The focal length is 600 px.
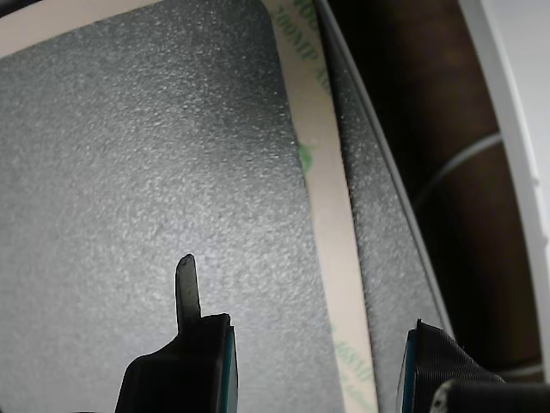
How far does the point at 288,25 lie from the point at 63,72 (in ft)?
0.202

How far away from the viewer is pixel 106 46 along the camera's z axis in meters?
0.142

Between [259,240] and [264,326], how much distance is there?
3.0 cm

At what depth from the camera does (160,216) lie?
0.165 m

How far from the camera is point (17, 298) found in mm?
177

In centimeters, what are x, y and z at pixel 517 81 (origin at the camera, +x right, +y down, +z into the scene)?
(8.3, -4.9, 19.0)

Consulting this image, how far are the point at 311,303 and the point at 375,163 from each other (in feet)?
0.157

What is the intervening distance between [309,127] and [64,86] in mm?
67

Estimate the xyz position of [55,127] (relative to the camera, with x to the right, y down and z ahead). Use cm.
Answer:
(-6.4, -2.6, 15.2)

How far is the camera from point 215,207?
164 mm

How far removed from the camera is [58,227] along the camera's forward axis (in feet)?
0.544

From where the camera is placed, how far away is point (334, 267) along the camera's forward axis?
0.170 metres

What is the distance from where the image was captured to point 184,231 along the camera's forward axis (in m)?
0.167

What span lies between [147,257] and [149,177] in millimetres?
26

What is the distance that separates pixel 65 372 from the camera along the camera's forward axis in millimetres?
191

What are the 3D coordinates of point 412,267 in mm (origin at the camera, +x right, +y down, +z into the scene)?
(38, 14, 175)

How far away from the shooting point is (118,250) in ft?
0.557

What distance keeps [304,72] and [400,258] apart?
0.207ft
